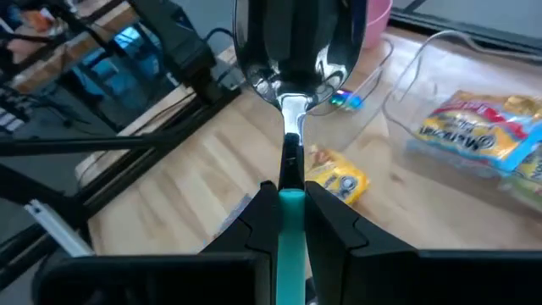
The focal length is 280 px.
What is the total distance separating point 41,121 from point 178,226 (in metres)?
2.277

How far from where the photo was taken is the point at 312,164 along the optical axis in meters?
0.394

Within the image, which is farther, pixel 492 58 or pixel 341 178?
pixel 492 58

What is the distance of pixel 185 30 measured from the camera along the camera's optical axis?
49.5 centimetres

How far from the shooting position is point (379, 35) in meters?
0.528

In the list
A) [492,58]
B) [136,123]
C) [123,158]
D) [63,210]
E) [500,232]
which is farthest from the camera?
[136,123]

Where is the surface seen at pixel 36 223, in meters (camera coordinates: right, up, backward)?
(-0.481, -0.147, -0.563)

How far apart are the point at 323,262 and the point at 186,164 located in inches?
19.57

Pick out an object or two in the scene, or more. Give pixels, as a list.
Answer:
- spoon [291,51]

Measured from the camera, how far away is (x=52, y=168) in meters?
0.565

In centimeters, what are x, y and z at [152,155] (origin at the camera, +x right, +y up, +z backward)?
(-24.2, -0.7, -57.0)

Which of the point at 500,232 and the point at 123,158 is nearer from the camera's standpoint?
the point at 500,232

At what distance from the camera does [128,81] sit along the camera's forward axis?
255.8 cm

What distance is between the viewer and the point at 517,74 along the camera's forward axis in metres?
0.408

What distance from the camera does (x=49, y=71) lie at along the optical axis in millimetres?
1266

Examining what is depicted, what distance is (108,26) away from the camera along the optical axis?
1.311m

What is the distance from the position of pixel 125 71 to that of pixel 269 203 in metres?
2.904

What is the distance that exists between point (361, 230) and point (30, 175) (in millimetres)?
608
